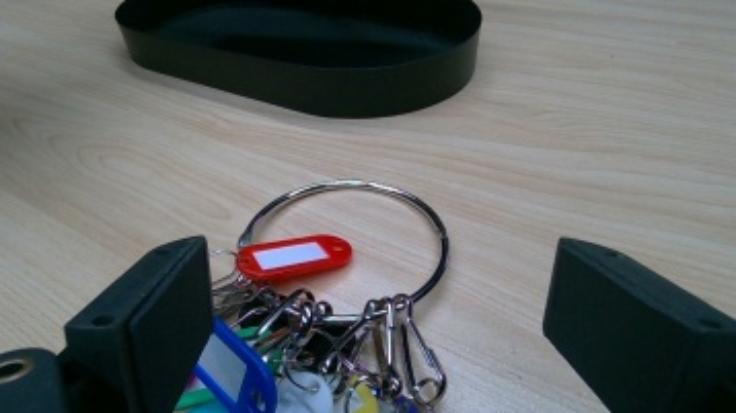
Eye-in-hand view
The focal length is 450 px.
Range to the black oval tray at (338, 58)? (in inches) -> Roughly 12.6 in.
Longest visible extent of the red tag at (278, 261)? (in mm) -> Roughly 46 mm.
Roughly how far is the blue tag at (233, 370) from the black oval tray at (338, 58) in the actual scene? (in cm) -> Roughly 26.2 cm.
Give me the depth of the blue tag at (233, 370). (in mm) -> Roughly 124 mm.
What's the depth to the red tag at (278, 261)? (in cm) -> Roughly 16.9 cm.
